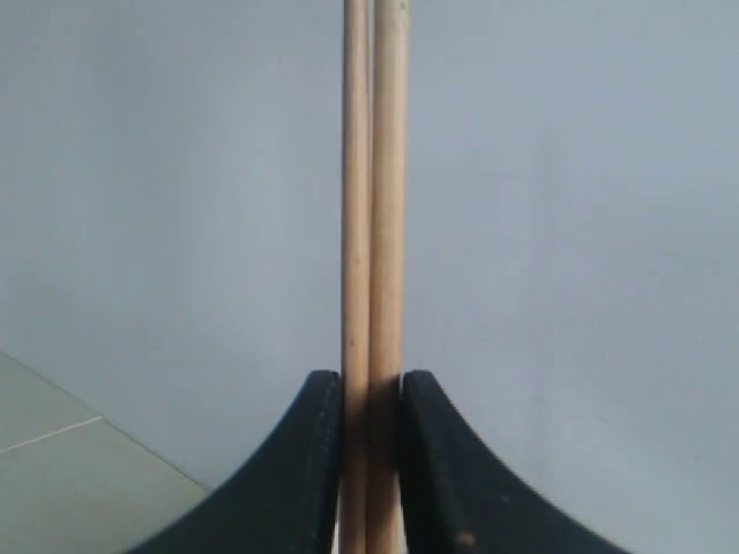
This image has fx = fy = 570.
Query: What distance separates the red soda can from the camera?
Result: Not visible
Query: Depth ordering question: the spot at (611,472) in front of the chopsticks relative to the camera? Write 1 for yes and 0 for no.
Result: 0
